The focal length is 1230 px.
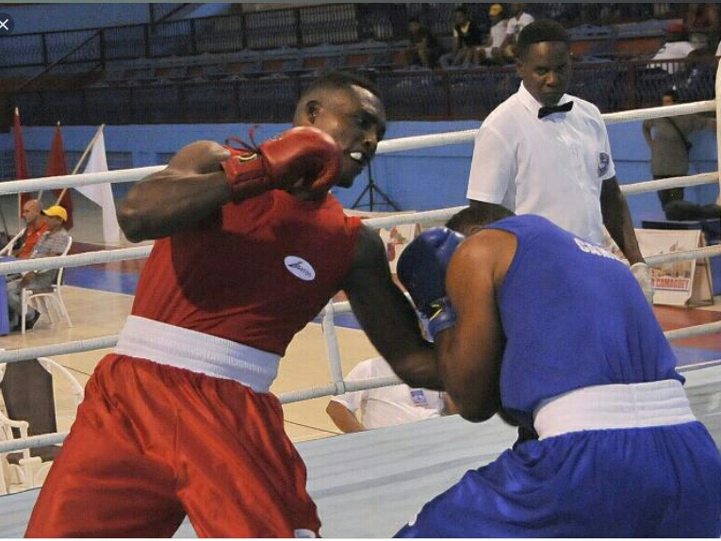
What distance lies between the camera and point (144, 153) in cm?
1931

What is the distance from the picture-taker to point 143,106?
19306mm

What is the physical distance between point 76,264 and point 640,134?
880cm

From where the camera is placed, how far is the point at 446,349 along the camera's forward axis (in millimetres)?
2231

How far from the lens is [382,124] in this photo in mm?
2246

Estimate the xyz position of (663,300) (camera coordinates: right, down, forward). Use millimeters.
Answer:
(2279, 224, 9262)

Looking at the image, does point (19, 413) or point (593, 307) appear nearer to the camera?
point (593, 307)

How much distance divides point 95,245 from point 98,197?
3.42 feet

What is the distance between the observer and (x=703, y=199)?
10.5 metres

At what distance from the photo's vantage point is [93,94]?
2052cm

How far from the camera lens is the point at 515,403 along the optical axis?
209 centimetres

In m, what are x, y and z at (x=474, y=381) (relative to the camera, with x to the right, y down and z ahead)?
(0.20, 0.19, 2.15)

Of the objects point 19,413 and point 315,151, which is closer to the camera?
point 315,151

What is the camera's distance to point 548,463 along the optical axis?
6.63 ft

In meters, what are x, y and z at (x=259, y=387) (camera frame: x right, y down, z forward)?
(-0.18, 0.21, 2.24)

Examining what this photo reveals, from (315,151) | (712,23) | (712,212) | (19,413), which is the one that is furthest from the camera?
(712,23)

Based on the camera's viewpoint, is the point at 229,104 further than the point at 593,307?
Yes

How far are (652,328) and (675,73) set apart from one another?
9341 millimetres

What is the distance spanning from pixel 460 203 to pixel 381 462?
33.8 ft

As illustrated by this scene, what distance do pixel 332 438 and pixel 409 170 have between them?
35.6 ft

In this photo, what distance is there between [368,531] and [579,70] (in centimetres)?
983

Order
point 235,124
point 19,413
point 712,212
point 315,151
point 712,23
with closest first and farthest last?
point 315,151 → point 19,413 → point 712,212 → point 712,23 → point 235,124

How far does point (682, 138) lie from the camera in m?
10.1
